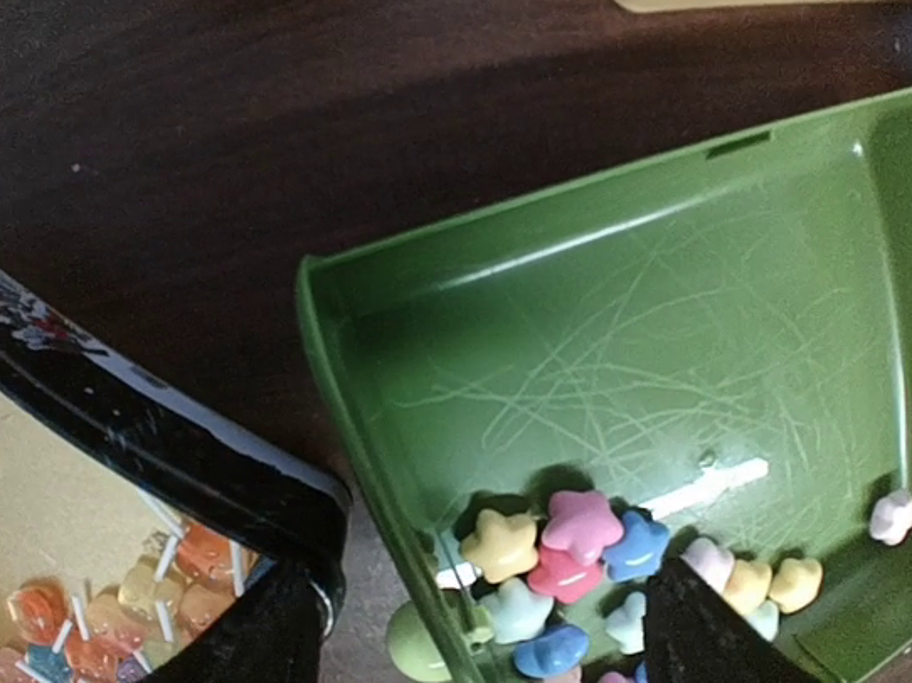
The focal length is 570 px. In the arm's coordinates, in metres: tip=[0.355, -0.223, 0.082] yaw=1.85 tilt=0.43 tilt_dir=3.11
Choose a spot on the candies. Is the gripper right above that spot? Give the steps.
Candies: at (579, 522)
Where the gripper would land: (450, 475)
Gap right in the image ≈ 0.035 m
Gap up in the image ≈ -0.012 m
Image right, in the arm's axes = (cos(yaw), sin(yaw)) = (cos(1.85), sin(1.85)) = (-0.276, 0.961)
Image up, in the arm's axes = (-sin(yaw), cos(yaw)) = (-0.961, -0.276)
Move = gap right × image right + gap up × image up = 0.035 × (-0.276, 0.961) + (-0.012) × (-0.961, -0.276) = (0.002, 0.037) m
Target = tip + move = (0.355, -0.223) + (0.002, 0.037) = (0.357, -0.186) m
Distance to move = √(0.002² + 0.037²) = 0.037 m
Lined up (within 0.02 m)? 0.037 ≥ 0.02, so no
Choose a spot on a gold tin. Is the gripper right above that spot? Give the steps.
Gold tin: at (24, 507)
Where the gripper would land: (450, 475)
Gap right in the image ≈ -0.147 m
Gap up in the image ≈ -0.019 m
Image right, in the arm's axes = (cos(yaw), sin(yaw)) = (cos(1.85), sin(1.85)) = (-0.276, 0.961)
Image up, in the arm's axes = (-sin(yaw), cos(yaw)) = (-0.961, -0.276)
Move = gap right × image right + gap up × image up = -0.147 × (-0.276, 0.961) + (-0.019) × (-0.961, -0.276) = (0.059, -0.136) m
Target = tip + move = (0.355, -0.223) + (0.059, -0.136) = (0.414, -0.359) m
Distance to move = √(0.059² + (-0.136)²) = 0.148 m
Lined up (within 0.02 m)? 0.148 ≥ 0.02, so no
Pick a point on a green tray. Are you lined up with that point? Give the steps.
Green tray: at (680, 298)
Where the gripper would land: (450, 475)
Gap right in the image ≈ 0.070 m
Gap up in the image ≈ 0.051 m
Image right, in the arm's axes = (cos(yaw), sin(yaw)) = (cos(1.85), sin(1.85)) = (-0.276, 0.961)
Image up, in the arm's axes = (-sin(yaw), cos(yaw)) = (-0.961, -0.276)
Move = gap right × image right + gap up × image up = 0.070 × (-0.276, 0.961) + 0.051 × (-0.961, -0.276) = (-0.068, 0.053) m
Target = tip + move = (0.355, -0.223) + (-0.068, 0.053) = (0.287, -0.170) m
Distance to move = √((-0.068)² + 0.053²) = 0.086 m
Lined up (within 0.02 m)? 0.086 ≥ 0.02, so no
